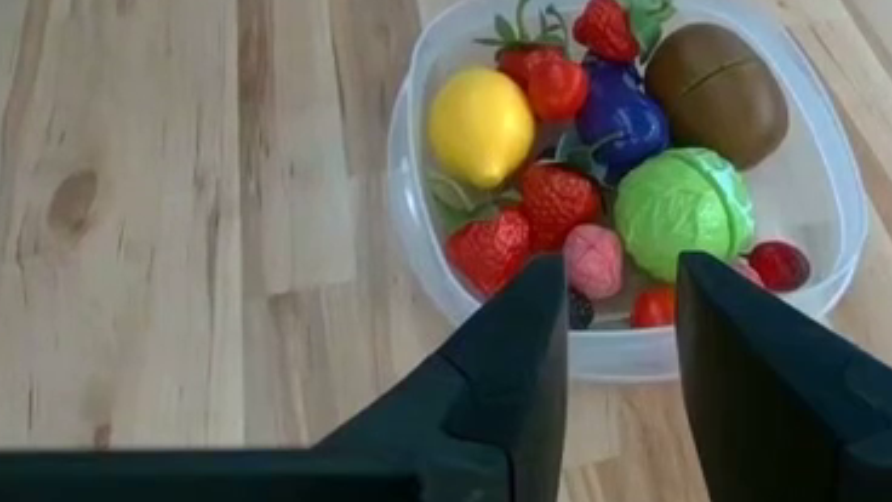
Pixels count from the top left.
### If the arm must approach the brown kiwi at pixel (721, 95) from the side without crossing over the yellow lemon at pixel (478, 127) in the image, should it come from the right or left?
right

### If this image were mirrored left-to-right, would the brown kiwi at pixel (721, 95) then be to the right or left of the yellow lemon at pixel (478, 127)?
left

